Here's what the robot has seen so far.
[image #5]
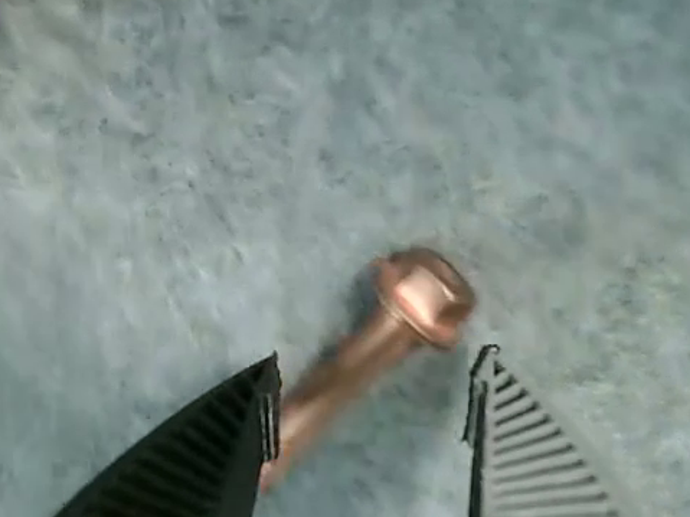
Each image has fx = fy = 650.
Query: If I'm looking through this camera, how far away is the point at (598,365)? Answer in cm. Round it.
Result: Roughly 14 cm.
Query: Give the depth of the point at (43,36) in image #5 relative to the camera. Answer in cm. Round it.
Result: Approximately 11 cm.
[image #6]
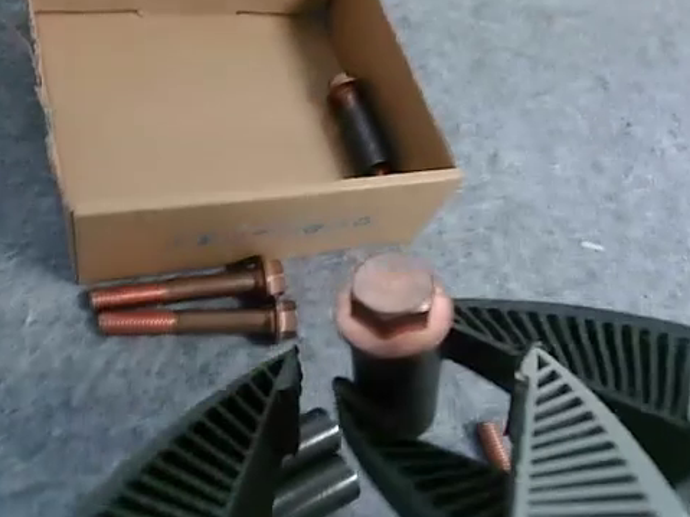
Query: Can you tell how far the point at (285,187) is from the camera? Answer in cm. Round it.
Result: 24 cm from the camera.
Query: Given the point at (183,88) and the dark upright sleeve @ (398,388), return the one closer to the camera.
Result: Looks like the dark upright sleeve @ (398,388).
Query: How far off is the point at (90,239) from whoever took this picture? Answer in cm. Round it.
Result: Roughly 22 cm from the viewpoint.
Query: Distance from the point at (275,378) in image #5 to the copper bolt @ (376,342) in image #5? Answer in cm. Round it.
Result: Straight line: 2 cm.
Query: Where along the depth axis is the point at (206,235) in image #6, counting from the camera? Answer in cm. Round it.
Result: The depth is 24 cm.
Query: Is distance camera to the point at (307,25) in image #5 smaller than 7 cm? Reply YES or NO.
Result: NO
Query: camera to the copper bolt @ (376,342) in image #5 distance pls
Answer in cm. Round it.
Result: The depth is 12 cm.
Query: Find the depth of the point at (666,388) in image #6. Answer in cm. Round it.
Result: Looks like 13 cm.
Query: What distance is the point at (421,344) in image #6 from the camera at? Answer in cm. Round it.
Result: 12 cm.
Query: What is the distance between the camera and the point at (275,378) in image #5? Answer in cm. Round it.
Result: Estimated at 13 cm.
